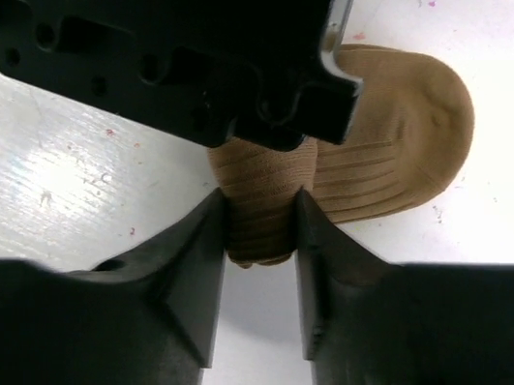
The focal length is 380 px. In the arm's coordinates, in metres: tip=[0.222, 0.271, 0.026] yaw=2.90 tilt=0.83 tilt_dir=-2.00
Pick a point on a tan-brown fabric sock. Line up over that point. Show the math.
Tan-brown fabric sock: at (406, 148)
Going straight down, the gripper lands at: (261, 198)
Error right in the image ~ 0.071 m
Error up in the image ~ 0.017 m
Image right, in the arm's axes = (cos(yaw), sin(yaw)) = (cos(2.90), sin(2.90)) = (-0.971, 0.239)
Image up, in the arm's axes = (-sin(yaw), cos(yaw)) = (-0.239, -0.971)
Move = error right * image right + error up * image up = 0.071 * (-0.971, 0.239) + 0.017 * (-0.239, -0.971) = (-0.073, 0.000) m
Goal = tip + move = (0.222, 0.271) + (-0.073, 0.000) = (0.149, 0.271) m
Length of the move = sqrt((-0.073)**2 + 0.000**2) = 0.073 m
Lined up before the move (within 0.02 m)? 0.073 >= 0.02, so no
